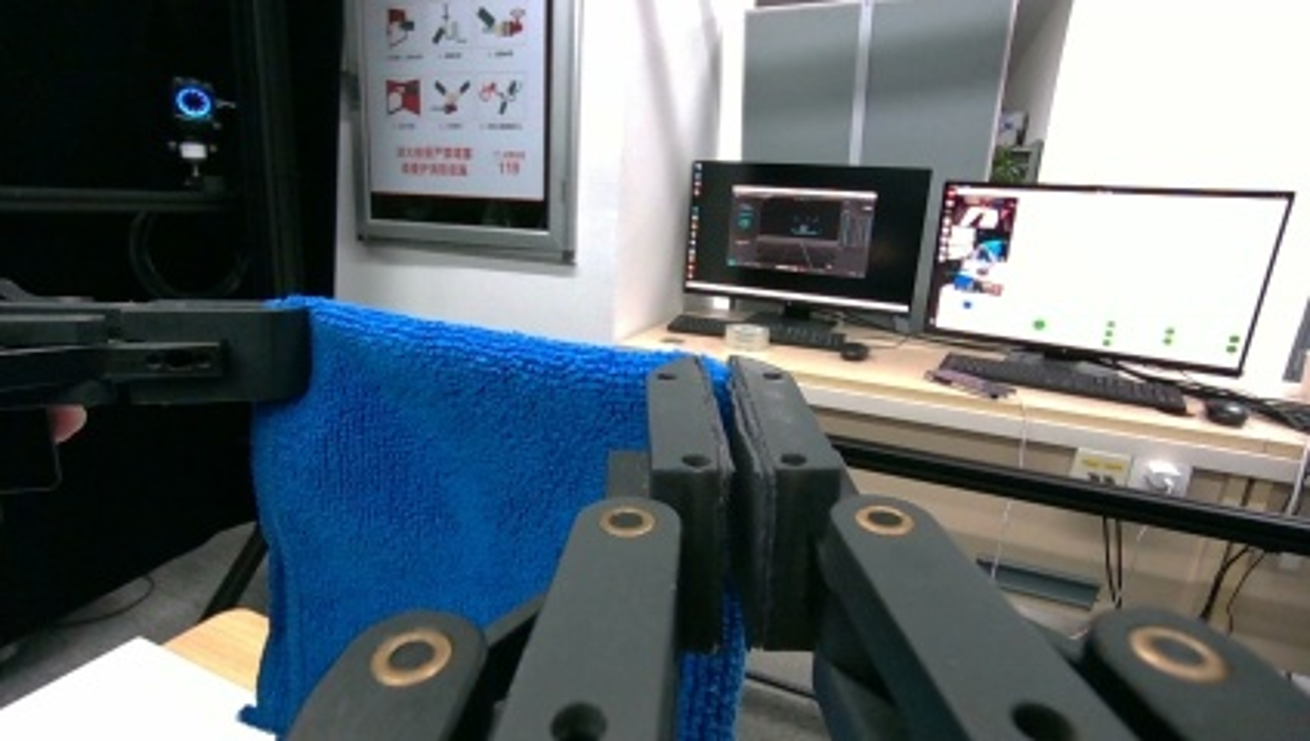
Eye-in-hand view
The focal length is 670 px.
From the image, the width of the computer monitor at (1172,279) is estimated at 354 millimetres.
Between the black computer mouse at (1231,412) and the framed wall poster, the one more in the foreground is the black computer mouse.
